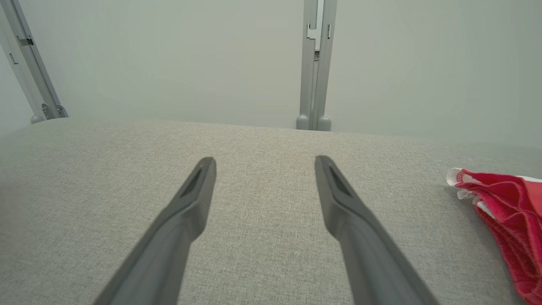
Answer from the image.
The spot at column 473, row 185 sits 248 mm from the camera.
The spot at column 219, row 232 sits 238 mm from the camera.
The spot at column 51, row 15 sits 749 mm from the camera.
